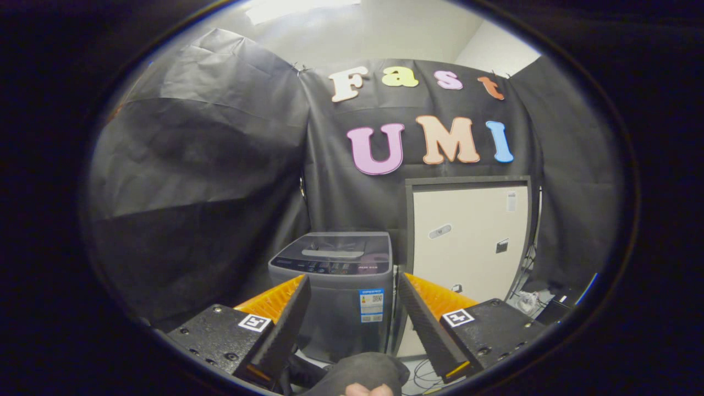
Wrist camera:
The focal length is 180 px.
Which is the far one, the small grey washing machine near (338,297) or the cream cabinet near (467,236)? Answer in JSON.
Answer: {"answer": "small grey washing machine"}
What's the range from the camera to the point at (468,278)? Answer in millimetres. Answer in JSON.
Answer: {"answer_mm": 359}
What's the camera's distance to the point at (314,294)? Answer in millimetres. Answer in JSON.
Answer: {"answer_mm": 405}
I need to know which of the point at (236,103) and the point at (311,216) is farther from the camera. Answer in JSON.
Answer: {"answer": "point at (311,216)"}
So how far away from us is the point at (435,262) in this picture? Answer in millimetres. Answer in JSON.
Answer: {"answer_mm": 366}
